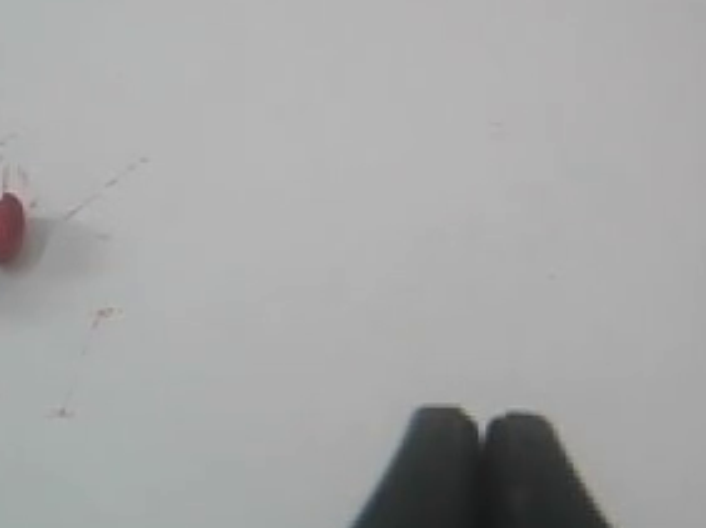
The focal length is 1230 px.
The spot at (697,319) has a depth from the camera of 36.4 cm.
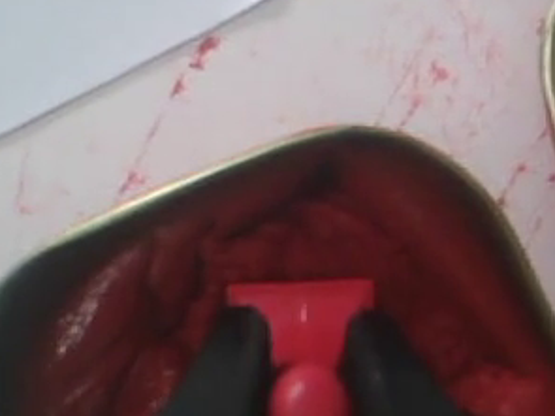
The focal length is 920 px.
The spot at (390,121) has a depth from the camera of 15.9 cm.
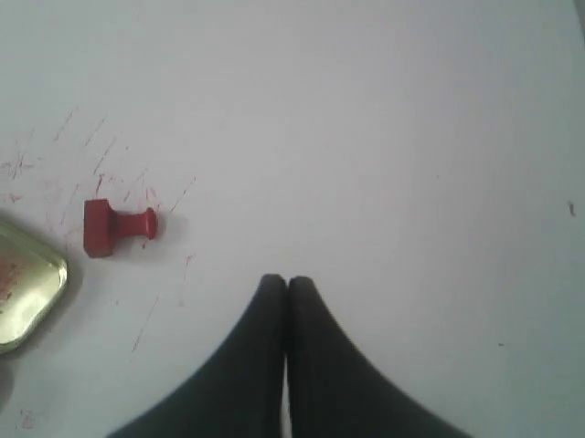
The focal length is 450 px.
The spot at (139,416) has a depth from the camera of 31.5 cm.
